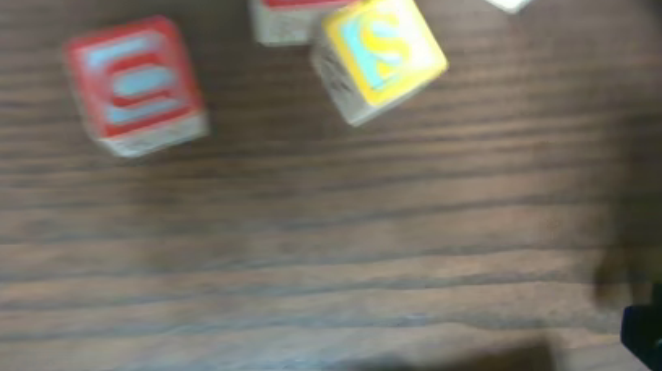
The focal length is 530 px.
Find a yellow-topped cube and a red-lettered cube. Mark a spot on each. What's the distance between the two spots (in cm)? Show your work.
Yellow-topped cube: at (377, 55), depth ≈ 16.2 cm
Red-lettered cube: at (138, 96), depth ≈ 15.0 cm
Difference across the image ≈ 7.1 cm
Depth difference = 16.2 − 15.0 = 1.2 cm
Total distance = √(difference across the image² + depth difference²) = √(7.1² + 1.2²) = 7.2 cm
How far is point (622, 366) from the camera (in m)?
0.208
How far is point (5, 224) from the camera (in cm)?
17.1
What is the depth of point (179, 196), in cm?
18.0
